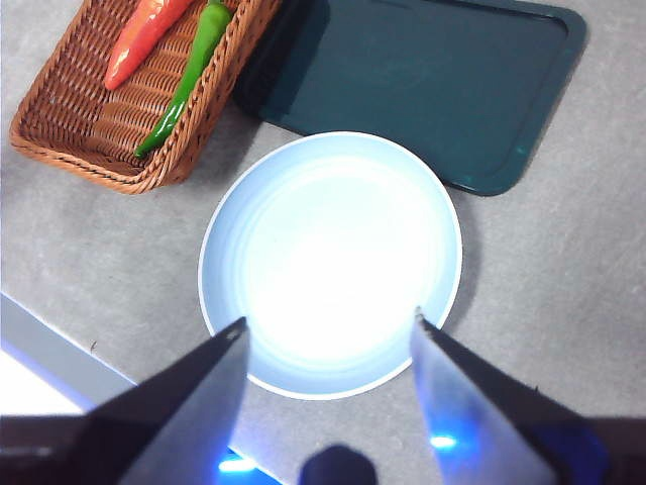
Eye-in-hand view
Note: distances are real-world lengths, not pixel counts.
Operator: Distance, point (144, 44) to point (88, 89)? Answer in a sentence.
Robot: A string stretched from point (144, 44) to point (88, 89) would measure 7.3 centimetres.
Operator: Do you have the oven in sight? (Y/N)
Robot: N
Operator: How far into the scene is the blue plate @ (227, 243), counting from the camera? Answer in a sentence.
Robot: In camera coordinates, the blue plate @ (227, 243) has a depth of 37.7 centimetres.
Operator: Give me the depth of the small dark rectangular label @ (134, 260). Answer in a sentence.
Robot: I don't see a small dark rectangular label.
